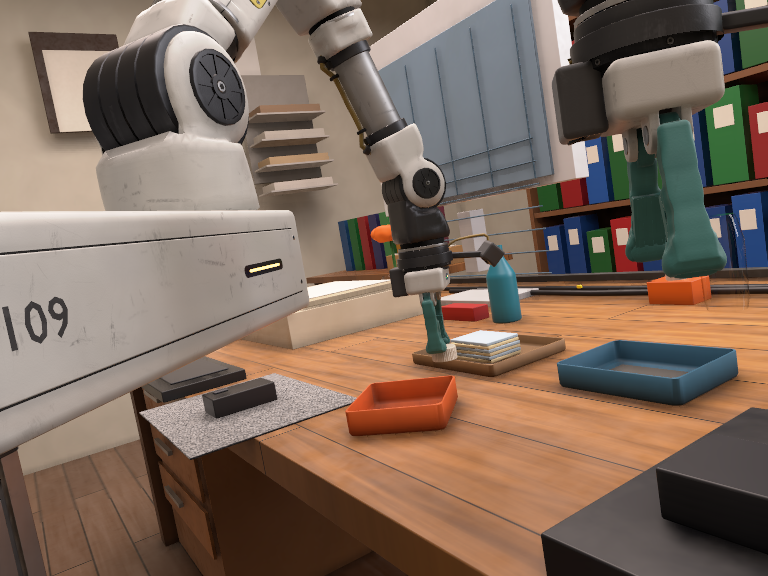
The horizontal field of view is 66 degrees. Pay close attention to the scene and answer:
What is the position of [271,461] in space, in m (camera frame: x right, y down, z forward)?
(-0.150, 0.231, 0.786)

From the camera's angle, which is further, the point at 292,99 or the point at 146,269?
the point at 292,99

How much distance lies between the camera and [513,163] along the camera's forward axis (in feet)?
4.977

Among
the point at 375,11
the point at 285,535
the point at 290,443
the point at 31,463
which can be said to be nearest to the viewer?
the point at 290,443

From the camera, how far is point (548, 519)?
489 millimetres

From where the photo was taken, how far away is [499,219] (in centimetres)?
466.3

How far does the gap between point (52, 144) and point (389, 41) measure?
245.9cm

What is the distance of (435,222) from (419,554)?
14.67 inches

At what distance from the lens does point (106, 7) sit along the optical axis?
3551 mm

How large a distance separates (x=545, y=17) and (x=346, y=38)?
88.2cm

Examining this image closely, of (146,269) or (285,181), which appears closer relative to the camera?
(146,269)

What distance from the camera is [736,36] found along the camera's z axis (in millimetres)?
2553

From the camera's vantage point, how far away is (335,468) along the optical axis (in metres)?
0.673

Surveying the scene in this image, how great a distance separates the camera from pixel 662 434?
2.021 feet

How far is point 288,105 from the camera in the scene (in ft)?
12.337

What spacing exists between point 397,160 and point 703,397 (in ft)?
1.501

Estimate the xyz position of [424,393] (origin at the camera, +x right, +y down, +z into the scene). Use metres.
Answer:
(0.059, 0.155, 0.865)

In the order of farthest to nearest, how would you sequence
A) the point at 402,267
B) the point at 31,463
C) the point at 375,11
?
the point at 375,11, the point at 31,463, the point at 402,267

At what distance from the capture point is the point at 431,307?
2.326 ft

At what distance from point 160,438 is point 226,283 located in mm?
1886

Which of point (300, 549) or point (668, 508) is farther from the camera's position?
point (300, 549)

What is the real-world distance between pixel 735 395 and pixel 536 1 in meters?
1.048

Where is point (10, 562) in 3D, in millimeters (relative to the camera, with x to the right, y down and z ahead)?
(-295, 217, 467)
